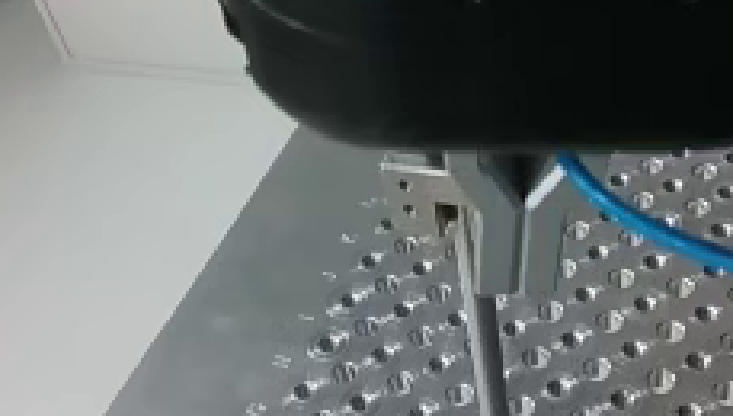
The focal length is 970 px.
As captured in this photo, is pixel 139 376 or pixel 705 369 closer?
pixel 705 369

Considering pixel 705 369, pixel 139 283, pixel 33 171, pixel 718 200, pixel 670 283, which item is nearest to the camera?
pixel 705 369

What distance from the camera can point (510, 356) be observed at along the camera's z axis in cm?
31.5

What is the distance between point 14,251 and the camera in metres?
1.523

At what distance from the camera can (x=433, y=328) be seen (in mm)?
331

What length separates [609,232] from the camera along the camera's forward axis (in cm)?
34.8

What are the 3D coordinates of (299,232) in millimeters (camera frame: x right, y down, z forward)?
(-26, 9, 378)

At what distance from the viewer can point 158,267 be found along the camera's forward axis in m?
1.435

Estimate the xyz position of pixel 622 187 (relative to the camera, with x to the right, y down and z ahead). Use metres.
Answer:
(0.098, -0.008, 0.365)

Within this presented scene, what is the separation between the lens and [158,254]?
57.18 inches

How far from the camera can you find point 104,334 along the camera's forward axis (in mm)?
1368

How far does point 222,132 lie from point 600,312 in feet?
4.425

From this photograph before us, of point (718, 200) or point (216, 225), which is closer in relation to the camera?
point (718, 200)

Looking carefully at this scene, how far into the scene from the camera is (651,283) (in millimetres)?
327

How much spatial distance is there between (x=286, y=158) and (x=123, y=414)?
132 millimetres

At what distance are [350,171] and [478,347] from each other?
0.543 feet

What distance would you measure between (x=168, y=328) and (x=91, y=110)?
1.463m
